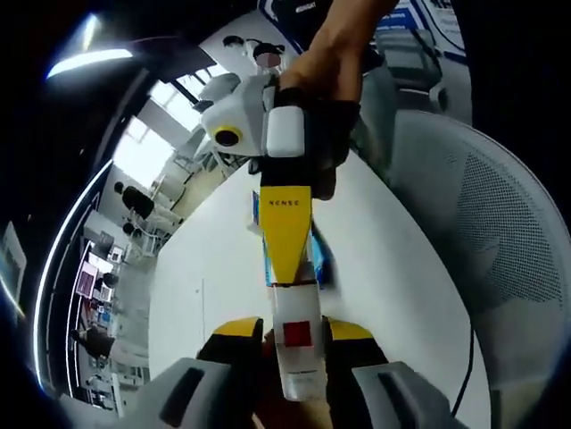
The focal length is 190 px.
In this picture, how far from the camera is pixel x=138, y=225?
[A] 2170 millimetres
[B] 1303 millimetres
A
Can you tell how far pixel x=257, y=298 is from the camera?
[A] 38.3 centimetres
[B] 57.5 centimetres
A
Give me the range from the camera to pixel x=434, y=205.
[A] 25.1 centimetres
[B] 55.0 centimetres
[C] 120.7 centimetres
A
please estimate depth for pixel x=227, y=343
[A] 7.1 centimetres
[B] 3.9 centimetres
A
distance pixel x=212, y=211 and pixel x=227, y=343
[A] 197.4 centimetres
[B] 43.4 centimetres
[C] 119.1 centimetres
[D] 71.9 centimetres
D
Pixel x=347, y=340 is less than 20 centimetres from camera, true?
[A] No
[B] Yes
B
